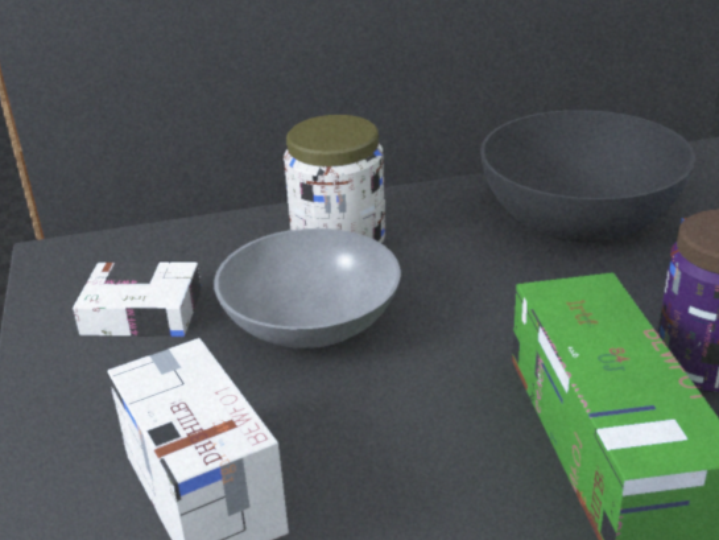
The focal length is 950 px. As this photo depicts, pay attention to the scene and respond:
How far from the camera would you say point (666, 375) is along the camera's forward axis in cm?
58.3

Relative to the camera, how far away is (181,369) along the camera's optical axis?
1.950 feet

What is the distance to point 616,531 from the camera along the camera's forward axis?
0.53 m

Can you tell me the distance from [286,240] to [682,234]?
1.040 feet

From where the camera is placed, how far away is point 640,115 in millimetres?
1269

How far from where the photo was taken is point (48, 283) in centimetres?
82.9

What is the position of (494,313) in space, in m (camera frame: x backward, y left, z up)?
(-0.764, -0.107, -0.035)

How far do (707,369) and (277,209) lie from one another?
0.43m

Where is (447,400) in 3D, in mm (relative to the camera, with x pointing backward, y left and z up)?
(-676, -62, -93)

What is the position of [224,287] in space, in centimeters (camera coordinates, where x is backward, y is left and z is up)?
(-75.0, 10.7, -1.4)

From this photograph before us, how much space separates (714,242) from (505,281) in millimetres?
205

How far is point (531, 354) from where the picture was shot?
65.9 cm

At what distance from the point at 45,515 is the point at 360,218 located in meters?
0.36

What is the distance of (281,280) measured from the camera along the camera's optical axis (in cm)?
79.5

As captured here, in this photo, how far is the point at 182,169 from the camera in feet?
3.79

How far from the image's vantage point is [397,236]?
87.2 cm
